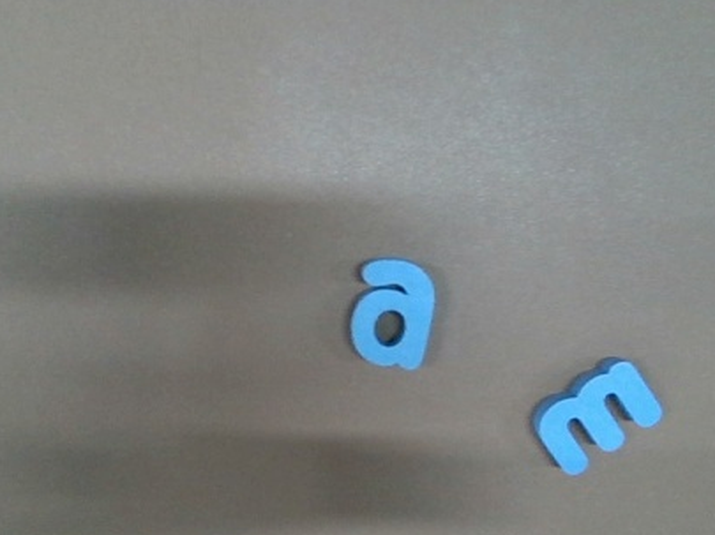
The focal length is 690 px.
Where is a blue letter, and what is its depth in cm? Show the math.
Location: (405, 292)
Endpoints: (383, 364), (403, 261)
Apparent size = √((403 - 383)² + (364 - 261)²) = 105 px
True size ≈ 3.2 cm
Depth = focal length × true size / apparent size = 690 × 3.2 / 105 = 21.0 cm
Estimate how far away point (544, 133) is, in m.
0.208
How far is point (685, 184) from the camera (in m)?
0.211
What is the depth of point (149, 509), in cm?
22.4
